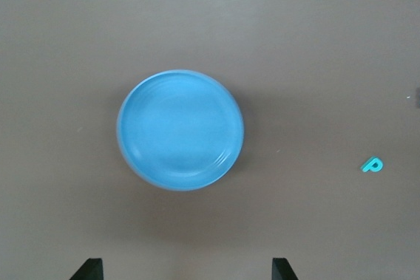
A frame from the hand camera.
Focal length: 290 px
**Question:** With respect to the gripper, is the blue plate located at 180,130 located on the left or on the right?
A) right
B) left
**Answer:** B

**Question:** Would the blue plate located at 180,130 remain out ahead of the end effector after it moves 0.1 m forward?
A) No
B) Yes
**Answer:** B

